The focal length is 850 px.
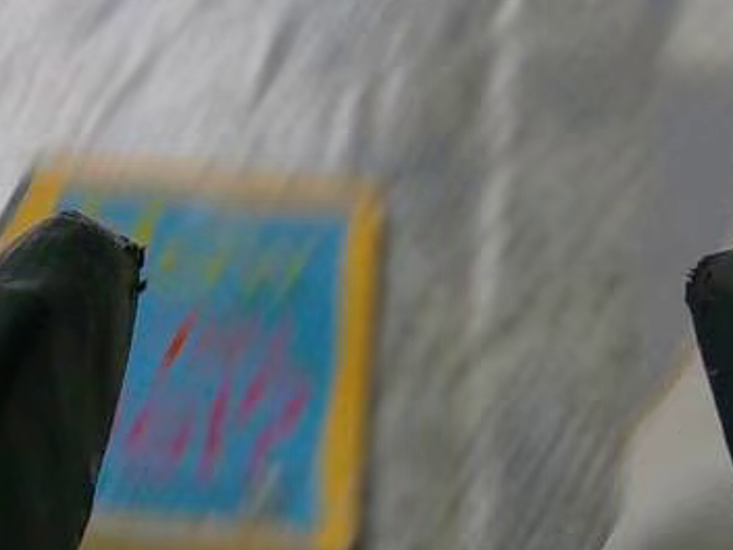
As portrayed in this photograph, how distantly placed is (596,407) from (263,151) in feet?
0.705

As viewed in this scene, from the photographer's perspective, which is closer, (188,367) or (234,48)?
(188,367)

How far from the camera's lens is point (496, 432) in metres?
0.333

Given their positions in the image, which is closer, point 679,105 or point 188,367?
point 188,367

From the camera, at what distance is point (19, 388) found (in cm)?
6.6

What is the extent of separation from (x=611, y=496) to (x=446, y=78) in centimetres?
28.5

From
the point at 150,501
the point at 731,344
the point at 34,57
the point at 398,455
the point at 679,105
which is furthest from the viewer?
the point at 34,57

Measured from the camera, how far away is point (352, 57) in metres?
0.521

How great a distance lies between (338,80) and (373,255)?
15.8 centimetres

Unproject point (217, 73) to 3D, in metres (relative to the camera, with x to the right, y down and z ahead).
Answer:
(-0.089, -0.121, 0.501)

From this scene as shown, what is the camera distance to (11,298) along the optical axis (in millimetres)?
71

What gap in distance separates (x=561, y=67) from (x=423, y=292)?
0.225 meters

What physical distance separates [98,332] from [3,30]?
0.510 meters

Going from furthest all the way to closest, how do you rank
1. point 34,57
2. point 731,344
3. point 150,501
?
point 34,57 → point 150,501 → point 731,344

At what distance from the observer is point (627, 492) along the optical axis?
271 mm

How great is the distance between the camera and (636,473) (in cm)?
27.1

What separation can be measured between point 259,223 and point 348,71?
0.507 ft

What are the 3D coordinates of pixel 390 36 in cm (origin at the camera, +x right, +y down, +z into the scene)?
(1.6, -15.6, 54.3)

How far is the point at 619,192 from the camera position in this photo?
447 millimetres

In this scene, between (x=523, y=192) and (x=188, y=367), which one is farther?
(x=523, y=192)

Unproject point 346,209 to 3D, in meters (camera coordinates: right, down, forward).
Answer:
(-0.009, -0.032, 0.410)

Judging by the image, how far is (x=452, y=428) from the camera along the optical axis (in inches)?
13.10

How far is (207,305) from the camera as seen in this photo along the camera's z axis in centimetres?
35.9
